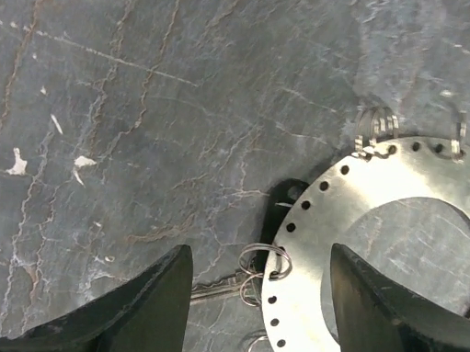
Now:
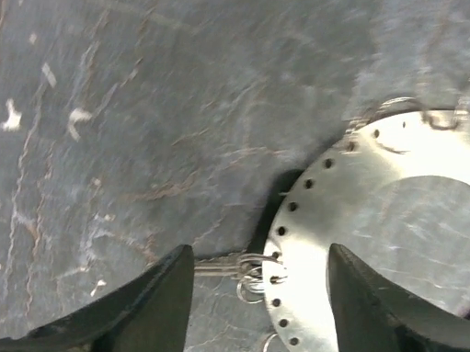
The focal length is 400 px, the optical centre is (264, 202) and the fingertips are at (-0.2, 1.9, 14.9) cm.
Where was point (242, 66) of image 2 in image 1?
[239, 116]
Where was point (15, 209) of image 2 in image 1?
[14, 252]
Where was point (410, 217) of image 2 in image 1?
[393, 252]
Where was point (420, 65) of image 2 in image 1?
[397, 116]
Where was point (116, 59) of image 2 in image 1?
[121, 110]
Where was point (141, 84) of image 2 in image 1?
[144, 132]
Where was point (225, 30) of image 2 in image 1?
[224, 85]
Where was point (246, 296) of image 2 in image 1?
[242, 332]
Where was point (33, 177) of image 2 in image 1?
[35, 221]
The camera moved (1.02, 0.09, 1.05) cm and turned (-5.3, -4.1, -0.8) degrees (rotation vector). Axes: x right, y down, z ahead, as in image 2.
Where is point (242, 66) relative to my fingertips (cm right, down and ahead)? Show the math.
Same point in image 1: (239, 116)
Lens distortion: small
Corrected for the turn = (239, 116) rotated by (5.3, 4.1, 0.8) degrees = (269, 76)
Disparity in x = 269 − 242 = 27 px
Pixels from centre = 269 − 264 = 5 px
Depth = (focal length × move right − pixels from centre × move ahead) / disparity = (400 × 1.02 − 5 × 1.05) / 27 = (408 − 5.25) / 27 = 402.75 / 27 = 14.9 cm
Right of the camera = (x − centre x) × depth / focal length = (242 − 264) × 14.9 / 400 = -0.8 cm
Down from the camera = (y − centre y) × depth / focal length = (66 − 202) × 14.9 / 400 = -5.1 cm
Offset = (right, down, depth) − fingertips = (-0.8, -5.1, 14.9) − (-0.2, 1.9, 14.9) = (-0.6, -7.0, 0.0) cm
Is that point where the fingertips would close? no
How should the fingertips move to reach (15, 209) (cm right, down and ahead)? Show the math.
Same point in image 1: (14, 252)
Lens distortion: small
Corrected for the turn = (14, 252) rotated by (5.3, 4.1, 0.8) degrees = (53, 210)
Disparity in x = 53 − 15 = 38 px
Pixels from centre = 53 − 264 = -211 px
Depth = (focal length × move right − pixels from centre × move ahead) / disparity = (400 × 1.02 − (-211) × 1.05) / 38 = (408 − (-221.55)) / 38 = 629.55 / 38 = 16.6 cm
Right of the camera ≈ -10.5 cm
Down from the camera ≈ 0.3 cm
Offset = (right, down, depth) − fingertips = (-10.5, 0.3, 16.6) − (-0.2, 1.9, 14.9) = (-10.3, -1.6, 1.7) cm
Is that point where the fingertips would close? no
